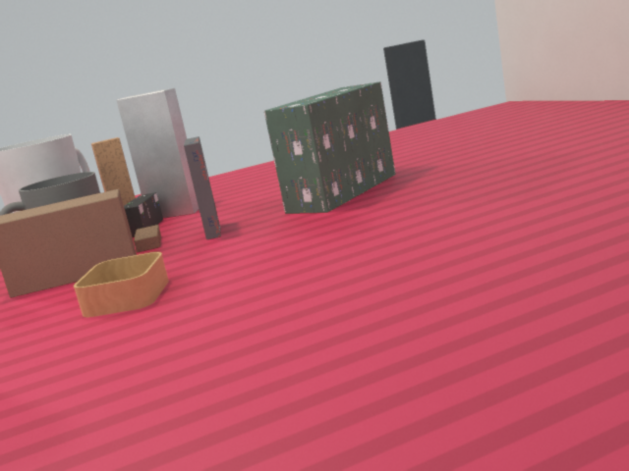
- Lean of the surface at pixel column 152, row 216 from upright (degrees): 0°
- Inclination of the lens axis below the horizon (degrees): 15°
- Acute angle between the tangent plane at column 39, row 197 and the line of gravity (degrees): 0°
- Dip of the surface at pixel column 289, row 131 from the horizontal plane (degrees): 90°
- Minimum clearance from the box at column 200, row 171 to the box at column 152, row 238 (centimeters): 5 centimeters
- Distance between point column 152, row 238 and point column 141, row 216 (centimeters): 8 centimeters
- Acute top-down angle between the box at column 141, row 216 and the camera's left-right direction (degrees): 85°
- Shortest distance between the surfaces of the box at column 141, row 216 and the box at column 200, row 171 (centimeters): 8 centimeters
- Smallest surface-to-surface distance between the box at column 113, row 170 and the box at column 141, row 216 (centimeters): 7 centimeters
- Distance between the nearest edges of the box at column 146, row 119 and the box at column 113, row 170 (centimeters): 4 centimeters
